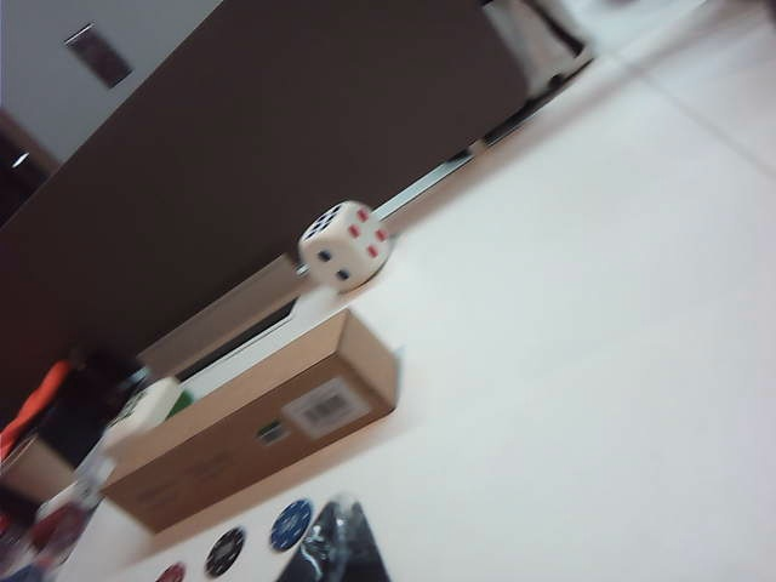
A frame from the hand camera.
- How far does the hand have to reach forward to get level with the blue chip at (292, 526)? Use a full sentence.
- Depth-wise, along the approach, the blue chip at (292, 526) lies in front of the fingers by 7.0 inches.
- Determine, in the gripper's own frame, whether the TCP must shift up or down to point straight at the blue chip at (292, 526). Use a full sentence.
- For pointing at the blue chip at (292, 526), the required vertical shift in the tool frame is down.
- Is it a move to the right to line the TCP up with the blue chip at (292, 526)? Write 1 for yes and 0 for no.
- 0
